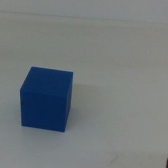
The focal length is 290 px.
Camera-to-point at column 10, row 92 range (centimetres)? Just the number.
37.7
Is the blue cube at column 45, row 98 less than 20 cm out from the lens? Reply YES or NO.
NO
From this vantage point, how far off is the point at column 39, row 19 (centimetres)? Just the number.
60.5
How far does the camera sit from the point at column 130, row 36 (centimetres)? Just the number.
56.8
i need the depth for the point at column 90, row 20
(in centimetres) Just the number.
61.8
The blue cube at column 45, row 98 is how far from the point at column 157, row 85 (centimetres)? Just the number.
19.1
